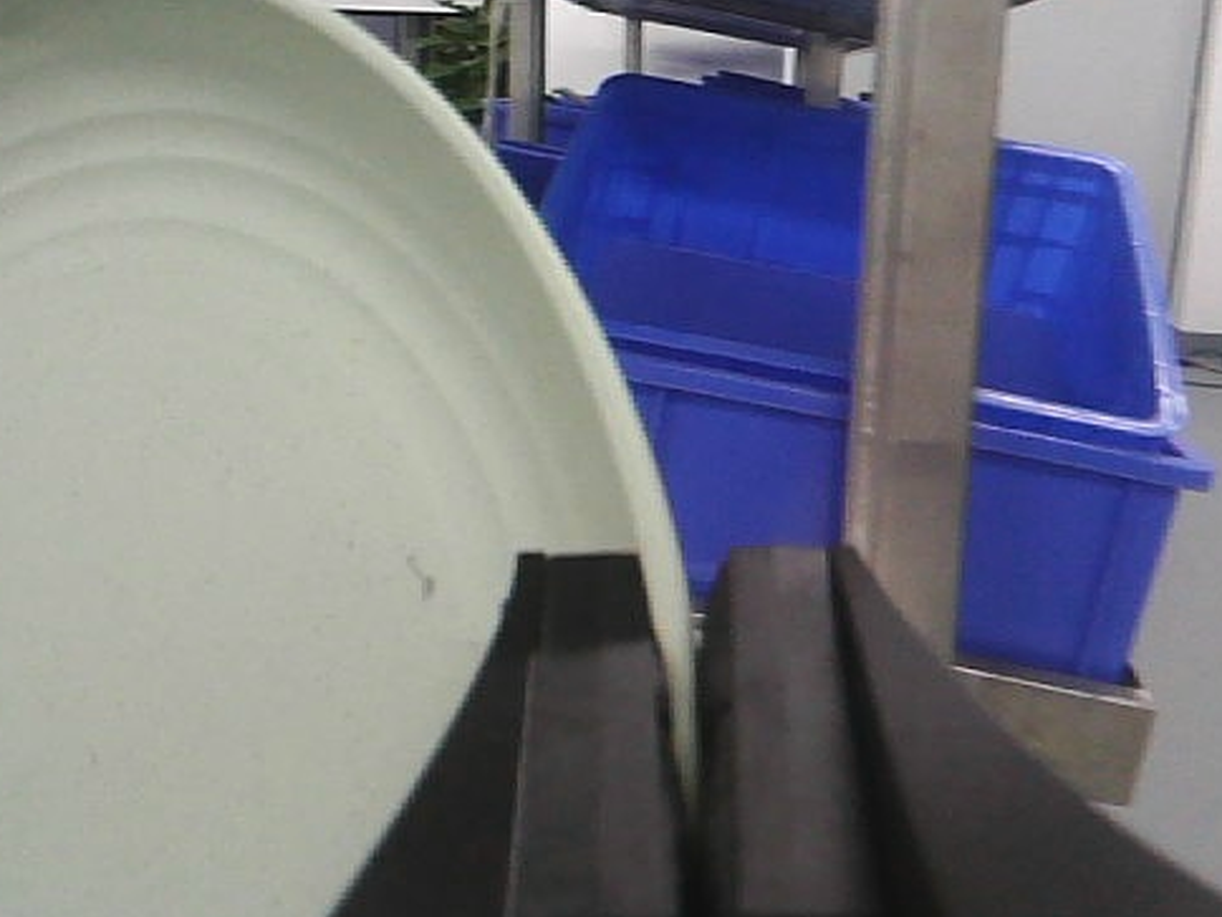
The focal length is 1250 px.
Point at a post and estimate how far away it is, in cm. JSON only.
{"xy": [943, 162], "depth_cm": 65.9}
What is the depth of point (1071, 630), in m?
0.761
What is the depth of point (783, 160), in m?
1.030
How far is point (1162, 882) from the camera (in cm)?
6.6
